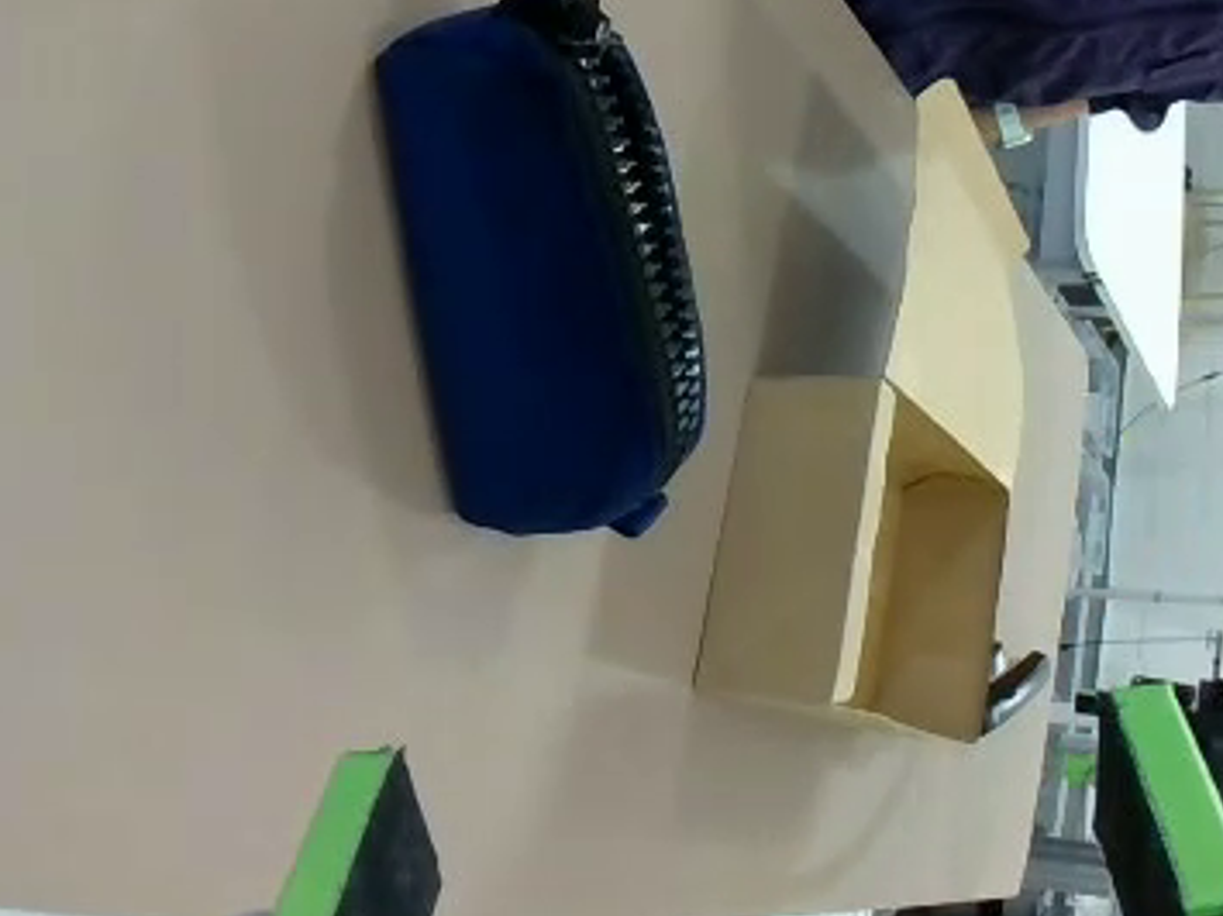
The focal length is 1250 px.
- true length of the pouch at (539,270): 20 cm
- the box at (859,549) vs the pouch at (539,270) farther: the box
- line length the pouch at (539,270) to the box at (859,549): 27 cm
